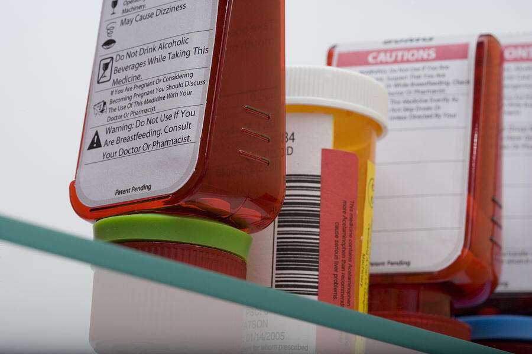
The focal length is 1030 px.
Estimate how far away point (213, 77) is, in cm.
25.5
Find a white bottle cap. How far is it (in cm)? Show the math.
Position in the image: (338, 91)
Opposite edges: (286, 77), (386, 104)
Size in the image = √((386 − 286)² + (104 − 77)²) = 104 px
True size ≈ 3.0 cm
Distance = focal length × true size / size in the image = 1030 × 3.0 / 104 = 29.7 cm
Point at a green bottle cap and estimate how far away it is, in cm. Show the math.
Position in the image: (173, 231)
Opposite edges: (94, 224), (250, 239)
Size in the image = √((250 − 94)² + (239 − 224)²) = 157 px
True size ≈ 3.8 cm
Distance = focal length × true size / size in the image = 1030 × 3.8 / 157 = 24.9 cm
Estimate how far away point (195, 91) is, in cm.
25.5
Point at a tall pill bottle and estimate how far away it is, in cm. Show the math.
Position in the image: (434, 176)
Opposite edges: (434, 37), (434, 330)
Size in the image = 330 − 37 = 293 px
True size ≈ 9.7 cm
Distance = focal length × true size / size in the image = 1030 × 9.7 / 293 = 34.1 cm
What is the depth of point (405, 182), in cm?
34.8
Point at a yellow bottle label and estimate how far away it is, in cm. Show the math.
Position in the image: (366, 239)
Opposite edges: (362, 311), (370, 161)
Size in the image = √((370 − 362)² + (311 − 161)²) = 150 px
True size ≈ 4.3 cm
Distance = focal length × true size / size in the image = 1030 × 4.3 / 150 = 29.5 cm
